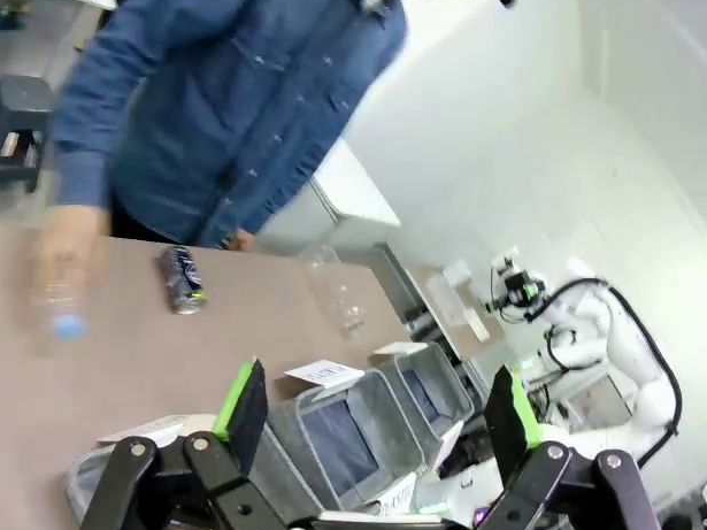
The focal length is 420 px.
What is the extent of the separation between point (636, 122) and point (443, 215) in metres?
1.87

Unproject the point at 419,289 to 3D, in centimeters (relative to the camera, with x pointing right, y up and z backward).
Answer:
(32.6, -11.9, -205.4)

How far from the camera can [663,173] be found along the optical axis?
2573mm

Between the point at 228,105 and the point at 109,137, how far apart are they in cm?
21.8

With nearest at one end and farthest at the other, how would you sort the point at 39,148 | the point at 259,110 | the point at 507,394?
1. the point at 507,394
2. the point at 259,110
3. the point at 39,148

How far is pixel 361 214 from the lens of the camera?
1608 millimetres

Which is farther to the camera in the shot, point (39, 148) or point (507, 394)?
point (39, 148)

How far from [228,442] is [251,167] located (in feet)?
2.27

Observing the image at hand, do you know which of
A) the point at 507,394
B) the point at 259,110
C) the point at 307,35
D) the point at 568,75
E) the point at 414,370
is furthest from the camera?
the point at 568,75

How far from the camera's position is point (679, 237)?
2.49 metres

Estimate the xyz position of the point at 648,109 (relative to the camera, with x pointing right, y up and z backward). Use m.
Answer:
(2.083, 1.106, -2.276)

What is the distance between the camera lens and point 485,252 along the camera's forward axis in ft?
11.10

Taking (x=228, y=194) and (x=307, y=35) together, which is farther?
(x=228, y=194)

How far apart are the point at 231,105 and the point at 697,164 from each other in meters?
2.91

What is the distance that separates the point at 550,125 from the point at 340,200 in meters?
2.48

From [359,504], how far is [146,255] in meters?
0.58

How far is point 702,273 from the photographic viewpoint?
7.756 ft

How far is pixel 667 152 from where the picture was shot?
239.2cm

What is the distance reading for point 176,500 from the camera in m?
0.09

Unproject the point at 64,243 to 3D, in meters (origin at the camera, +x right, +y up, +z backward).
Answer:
(-0.344, 0.028, -0.415)

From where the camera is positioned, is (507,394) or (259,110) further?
(259,110)

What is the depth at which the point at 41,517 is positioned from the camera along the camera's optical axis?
0.30 m

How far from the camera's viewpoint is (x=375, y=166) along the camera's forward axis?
2872 mm
